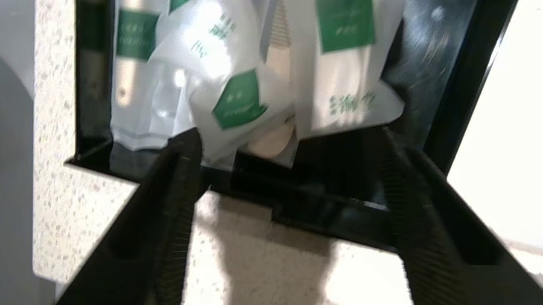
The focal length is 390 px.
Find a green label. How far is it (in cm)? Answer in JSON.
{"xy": [345, 8], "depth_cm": 19.8}
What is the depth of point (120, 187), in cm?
28.5
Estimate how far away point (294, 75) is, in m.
0.218
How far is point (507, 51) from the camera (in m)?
0.212
